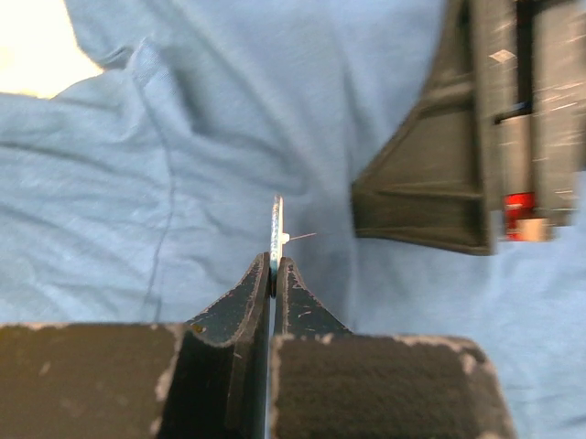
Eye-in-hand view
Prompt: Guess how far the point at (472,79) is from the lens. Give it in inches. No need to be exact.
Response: 5 inches.

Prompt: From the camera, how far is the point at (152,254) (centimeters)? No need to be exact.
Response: The point at (152,254) sits about 19 centimeters away.

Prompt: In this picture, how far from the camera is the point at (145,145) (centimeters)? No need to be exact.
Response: Around 19 centimeters.

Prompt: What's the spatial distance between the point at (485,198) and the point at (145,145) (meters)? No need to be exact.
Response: I'd say 0.17 meters.

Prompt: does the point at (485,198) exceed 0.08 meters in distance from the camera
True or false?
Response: true

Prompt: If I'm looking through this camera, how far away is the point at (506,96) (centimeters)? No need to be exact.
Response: 11 centimeters or so.

